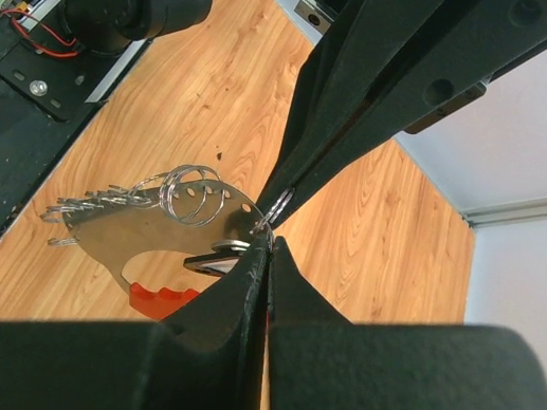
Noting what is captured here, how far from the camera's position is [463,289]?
0.847 m

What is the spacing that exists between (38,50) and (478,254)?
84.0cm

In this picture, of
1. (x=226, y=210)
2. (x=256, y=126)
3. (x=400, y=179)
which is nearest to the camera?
(x=226, y=210)

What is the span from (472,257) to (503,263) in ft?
0.184

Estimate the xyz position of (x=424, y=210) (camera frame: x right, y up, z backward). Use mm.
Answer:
(268, -10, -796)

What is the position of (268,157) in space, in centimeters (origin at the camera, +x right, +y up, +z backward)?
(-0.6, 5.9, -56.9)

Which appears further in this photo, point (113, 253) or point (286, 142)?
point (113, 253)

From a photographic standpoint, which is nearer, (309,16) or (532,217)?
(309,16)

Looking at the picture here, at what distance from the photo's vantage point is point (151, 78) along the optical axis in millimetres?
477

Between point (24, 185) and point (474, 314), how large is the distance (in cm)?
77.7

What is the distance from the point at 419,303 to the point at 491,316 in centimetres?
18.4

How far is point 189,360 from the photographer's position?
0.143 ft

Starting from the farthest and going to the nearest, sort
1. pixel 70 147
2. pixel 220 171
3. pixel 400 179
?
1. pixel 400 179
2. pixel 220 171
3. pixel 70 147

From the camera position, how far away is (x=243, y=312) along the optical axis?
8.6cm

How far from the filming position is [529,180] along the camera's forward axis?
0.822m

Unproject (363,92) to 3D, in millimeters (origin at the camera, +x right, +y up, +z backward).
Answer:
(30, 37, -147)

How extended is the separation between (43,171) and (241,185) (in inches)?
8.37

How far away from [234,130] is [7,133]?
9.41 inches

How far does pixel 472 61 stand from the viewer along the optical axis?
0.130 meters

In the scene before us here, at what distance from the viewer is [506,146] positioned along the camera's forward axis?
0.774 metres

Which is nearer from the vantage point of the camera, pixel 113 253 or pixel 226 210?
pixel 226 210

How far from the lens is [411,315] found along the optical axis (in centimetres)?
71.8

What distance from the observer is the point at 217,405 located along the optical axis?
0.179ft
